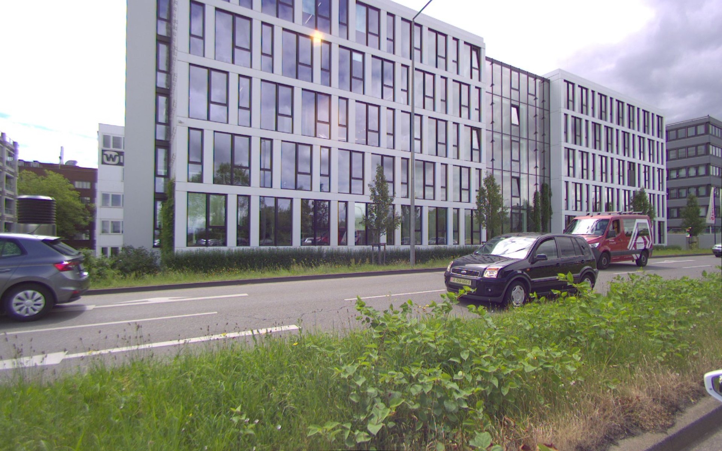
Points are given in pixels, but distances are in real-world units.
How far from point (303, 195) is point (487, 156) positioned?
20.0m

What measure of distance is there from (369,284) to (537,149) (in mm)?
38161

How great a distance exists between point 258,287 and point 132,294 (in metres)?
2.82

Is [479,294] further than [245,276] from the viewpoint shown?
No

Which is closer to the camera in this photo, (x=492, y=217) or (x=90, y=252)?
(x=90, y=252)

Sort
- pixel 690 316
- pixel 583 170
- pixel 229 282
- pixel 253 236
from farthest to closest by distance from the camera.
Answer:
pixel 583 170, pixel 253 236, pixel 229 282, pixel 690 316

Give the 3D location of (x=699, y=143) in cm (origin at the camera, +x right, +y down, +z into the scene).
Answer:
(5671, -1379, 6256)

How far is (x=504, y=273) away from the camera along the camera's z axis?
781 centimetres

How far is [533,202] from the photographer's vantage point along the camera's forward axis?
38967 millimetres

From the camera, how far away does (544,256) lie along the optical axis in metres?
7.98

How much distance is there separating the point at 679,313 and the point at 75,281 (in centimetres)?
945

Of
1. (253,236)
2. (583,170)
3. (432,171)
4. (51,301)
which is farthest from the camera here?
(583,170)

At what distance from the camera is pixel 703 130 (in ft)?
204

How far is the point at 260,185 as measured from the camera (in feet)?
74.9

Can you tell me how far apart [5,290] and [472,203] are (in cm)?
3070

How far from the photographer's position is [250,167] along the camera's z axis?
22.6 m

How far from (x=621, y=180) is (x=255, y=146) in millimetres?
45460

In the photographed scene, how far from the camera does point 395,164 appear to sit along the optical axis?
92.5 ft

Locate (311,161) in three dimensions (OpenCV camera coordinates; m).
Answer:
(-3.50, -4.24, 24.61)

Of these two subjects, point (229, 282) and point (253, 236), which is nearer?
point (229, 282)

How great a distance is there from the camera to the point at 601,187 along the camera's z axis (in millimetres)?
43722

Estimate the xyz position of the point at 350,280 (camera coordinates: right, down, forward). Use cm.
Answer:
(-38, 147, 1078)

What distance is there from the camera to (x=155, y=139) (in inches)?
993
